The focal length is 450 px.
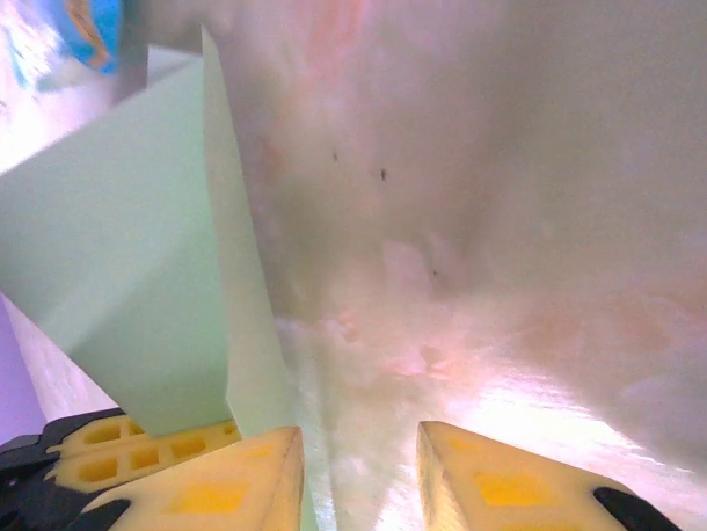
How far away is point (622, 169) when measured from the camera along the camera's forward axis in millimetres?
80

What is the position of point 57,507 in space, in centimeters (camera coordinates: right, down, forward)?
(-7.5, 6.1, 11.2)

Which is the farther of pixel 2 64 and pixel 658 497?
pixel 2 64

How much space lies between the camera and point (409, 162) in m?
0.109

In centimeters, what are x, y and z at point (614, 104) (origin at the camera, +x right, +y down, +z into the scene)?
(4.6, -2.8, 7.8)

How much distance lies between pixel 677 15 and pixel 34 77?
28.1 centimetres

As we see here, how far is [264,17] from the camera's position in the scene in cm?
12.8

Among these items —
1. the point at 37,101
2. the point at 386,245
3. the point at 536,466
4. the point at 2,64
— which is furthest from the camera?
the point at 2,64

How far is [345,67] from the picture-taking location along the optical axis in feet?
0.374

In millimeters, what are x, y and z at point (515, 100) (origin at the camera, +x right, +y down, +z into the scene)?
(32, -33, 89)

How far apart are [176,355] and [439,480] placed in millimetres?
93

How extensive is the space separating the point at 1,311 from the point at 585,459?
0.699m

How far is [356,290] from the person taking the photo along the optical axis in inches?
5.22

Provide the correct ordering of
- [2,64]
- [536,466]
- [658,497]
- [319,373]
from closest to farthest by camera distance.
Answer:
[536,466] → [658,497] → [319,373] → [2,64]

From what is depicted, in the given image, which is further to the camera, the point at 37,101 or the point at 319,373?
the point at 37,101

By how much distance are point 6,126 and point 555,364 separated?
396 mm

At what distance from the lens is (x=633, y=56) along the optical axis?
7.5cm

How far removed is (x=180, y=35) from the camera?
0.156 m

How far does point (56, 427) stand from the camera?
0.145m

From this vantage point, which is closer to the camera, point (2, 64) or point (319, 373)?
point (319, 373)

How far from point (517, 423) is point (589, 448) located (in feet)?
0.053

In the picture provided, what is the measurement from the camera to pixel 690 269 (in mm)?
77
